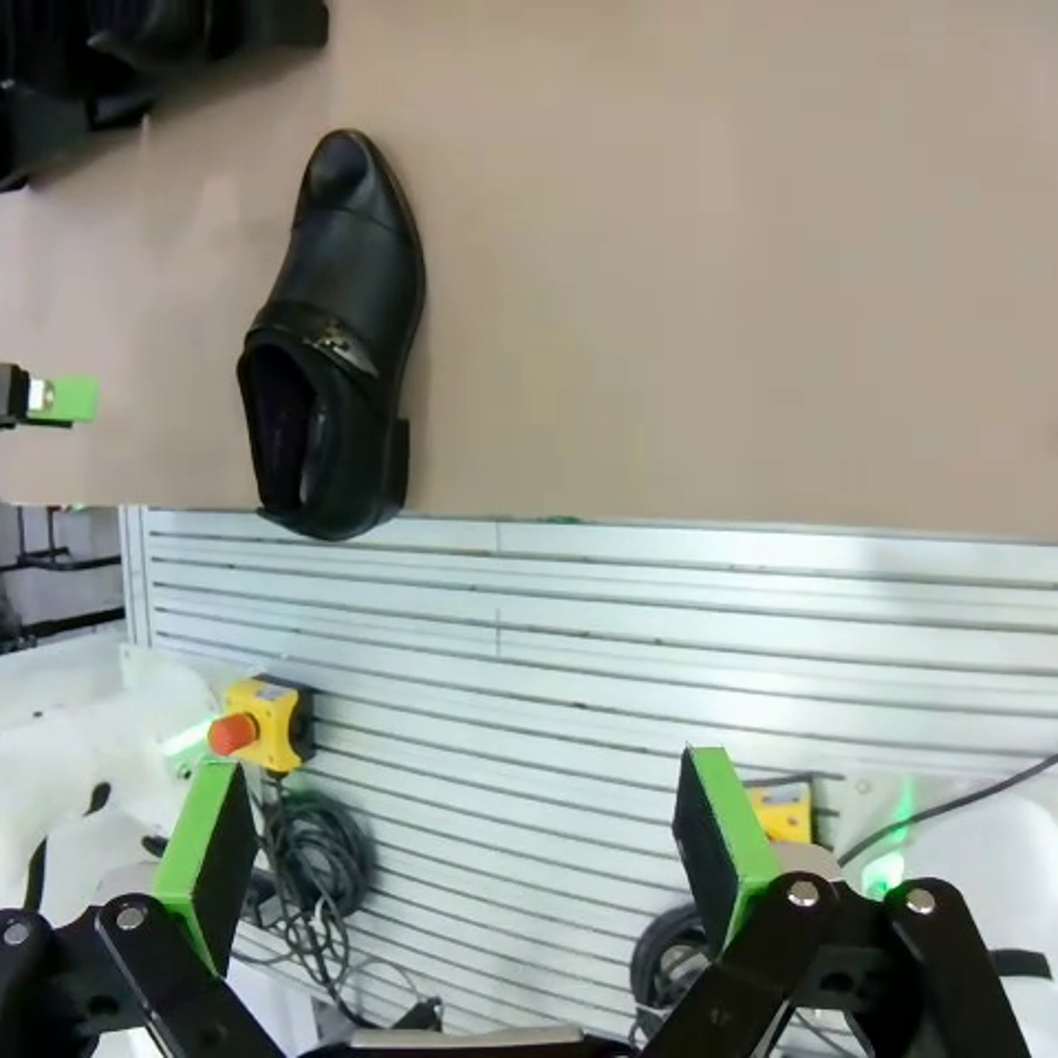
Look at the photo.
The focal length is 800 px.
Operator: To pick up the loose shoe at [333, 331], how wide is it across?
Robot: It's about 4.0 inches across.
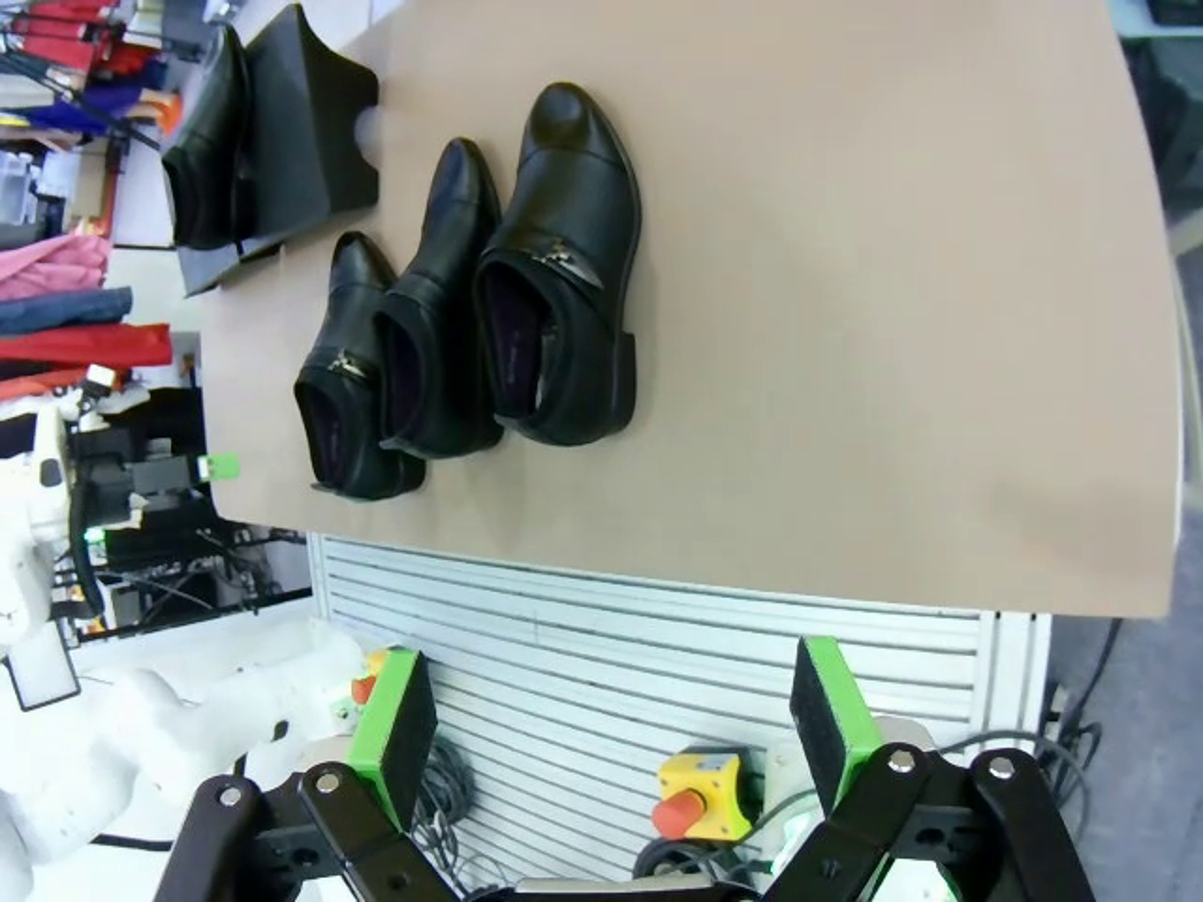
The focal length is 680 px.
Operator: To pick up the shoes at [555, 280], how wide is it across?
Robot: It's about 4.0 inches across.
